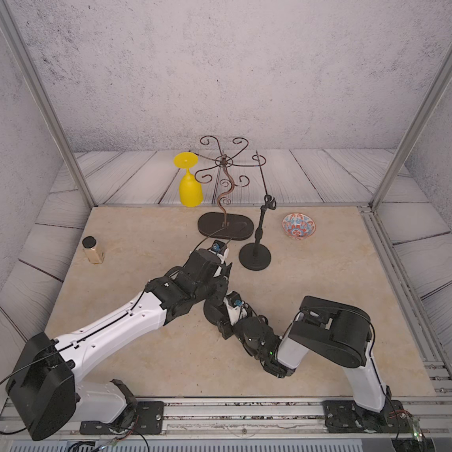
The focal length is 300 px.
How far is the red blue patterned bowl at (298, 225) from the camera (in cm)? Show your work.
Actual size ≈ 11.8 cm
Opposite edges: (287, 214), (310, 236)
Size in the image = sqrt((310 - 287)^2 + (236 - 214)^2) = 32 px
Depth = focal length * actual size / size in the image = 300 * 11.8 / 32 = 110.6 cm
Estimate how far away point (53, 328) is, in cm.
91.7
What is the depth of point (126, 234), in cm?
117.4
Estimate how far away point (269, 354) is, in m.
0.729
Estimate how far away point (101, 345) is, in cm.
45.7
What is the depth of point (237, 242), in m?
1.111
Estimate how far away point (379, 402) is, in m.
0.612
